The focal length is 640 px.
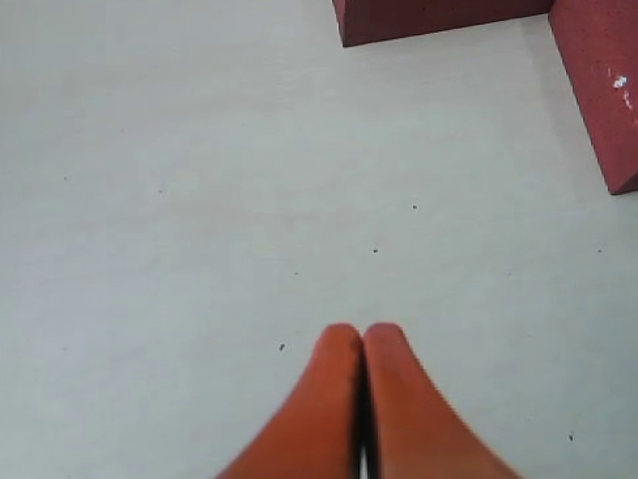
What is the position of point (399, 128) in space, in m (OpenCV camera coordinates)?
(0.047, -0.064, 0.369)

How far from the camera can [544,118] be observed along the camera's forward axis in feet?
1.210

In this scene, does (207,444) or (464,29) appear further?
(464,29)

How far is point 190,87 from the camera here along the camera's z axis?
1.236 feet

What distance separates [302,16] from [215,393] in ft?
0.736

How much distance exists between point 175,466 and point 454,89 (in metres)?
0.253

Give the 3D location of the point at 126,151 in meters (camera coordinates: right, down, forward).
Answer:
(-0.108, -0.050, 0.366)

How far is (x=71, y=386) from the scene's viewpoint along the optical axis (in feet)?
1.094

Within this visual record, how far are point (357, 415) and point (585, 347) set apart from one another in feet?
0.909

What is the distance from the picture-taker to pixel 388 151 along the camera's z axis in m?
0.365

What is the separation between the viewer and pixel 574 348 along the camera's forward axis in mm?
334

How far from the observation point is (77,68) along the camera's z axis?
38.1 cm

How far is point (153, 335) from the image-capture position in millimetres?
339

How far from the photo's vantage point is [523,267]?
346 mm

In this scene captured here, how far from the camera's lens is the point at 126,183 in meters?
0.361

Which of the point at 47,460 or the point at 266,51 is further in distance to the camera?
the point at 266,51

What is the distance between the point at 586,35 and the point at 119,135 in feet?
0.867

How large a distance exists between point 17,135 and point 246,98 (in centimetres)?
12.8

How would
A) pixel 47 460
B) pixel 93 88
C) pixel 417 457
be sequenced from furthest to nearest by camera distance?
pixel 93 88 > pixel 47 460 > pixel 417 457

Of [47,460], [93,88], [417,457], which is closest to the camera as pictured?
[417,457]

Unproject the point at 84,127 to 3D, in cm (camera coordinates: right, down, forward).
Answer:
(-13.2, -6.3, 37.0)

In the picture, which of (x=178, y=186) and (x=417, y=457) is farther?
(x=178, y=186)

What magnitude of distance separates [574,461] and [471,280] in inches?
3.95
